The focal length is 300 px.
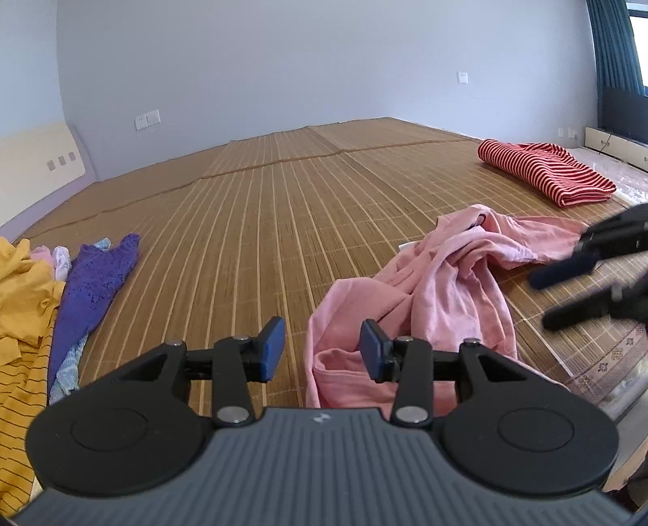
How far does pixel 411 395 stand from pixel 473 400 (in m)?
0.016

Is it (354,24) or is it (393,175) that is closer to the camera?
(393,175)

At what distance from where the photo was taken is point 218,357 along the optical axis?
0.086 metres

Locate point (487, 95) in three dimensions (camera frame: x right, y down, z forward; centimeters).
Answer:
(125.3, -126.5, 186.3)

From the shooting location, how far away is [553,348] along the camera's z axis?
21.2cm

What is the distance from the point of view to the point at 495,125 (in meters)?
1.988

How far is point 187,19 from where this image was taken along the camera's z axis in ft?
3.819

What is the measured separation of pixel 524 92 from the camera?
190.9 centimetres

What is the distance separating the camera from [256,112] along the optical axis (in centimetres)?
156.3

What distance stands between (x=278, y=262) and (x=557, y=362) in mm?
344

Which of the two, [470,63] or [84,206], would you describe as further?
[470,63]

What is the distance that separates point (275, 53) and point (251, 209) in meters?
1.370

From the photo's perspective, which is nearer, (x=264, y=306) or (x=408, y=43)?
(x=264, y=306)

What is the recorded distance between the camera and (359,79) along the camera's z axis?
63.74 inches

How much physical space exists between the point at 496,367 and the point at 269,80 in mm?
1797

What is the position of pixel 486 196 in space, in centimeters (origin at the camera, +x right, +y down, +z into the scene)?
(29.8, -11.6, 50.0)

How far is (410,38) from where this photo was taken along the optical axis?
1.550m
